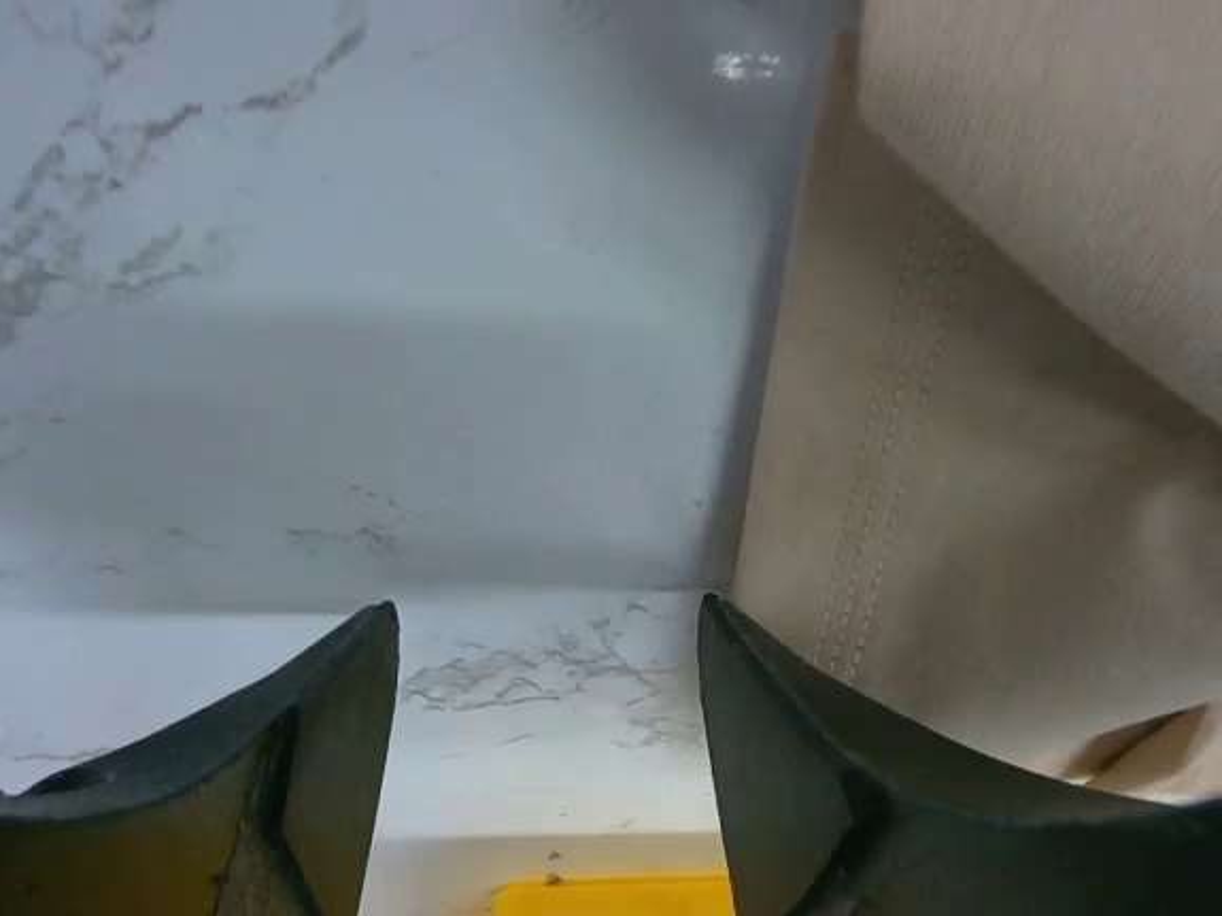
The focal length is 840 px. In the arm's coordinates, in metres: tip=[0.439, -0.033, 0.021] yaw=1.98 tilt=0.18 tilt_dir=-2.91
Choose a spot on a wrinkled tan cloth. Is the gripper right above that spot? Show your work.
Wrinkled tan cloth: at (982, 519)
Where the gripper would land: (543, 582)
Error right in the picture ≈ 0.080 m
Error up in the picture ≈ 0.012 m
Picture right, in the arm's axes = (cos(yaw), sin(yaw)) = (cos(1.98), sin(1.98)) = (-0.398, 0.917)
Picture up, in the arm's axes = (-sin(yaw), cos(yaw)) = (-0.917, -0.398)
Move = error right · picture right + error up · picture up = 0.080 · (-0.398, 0.917) + 0.012 · (-0.917, -0.398) = (-0.043, 0.069) m
Goal = tip + move = (0.439, -0.033) + (-0.043, 0.069) = (0.396, 0.036) m
Distance to move = √((-0.043)² + 0.069²) = 0.081 m
Lined up (within 0.02 m)? 0.081 ≥ 0.02, so no
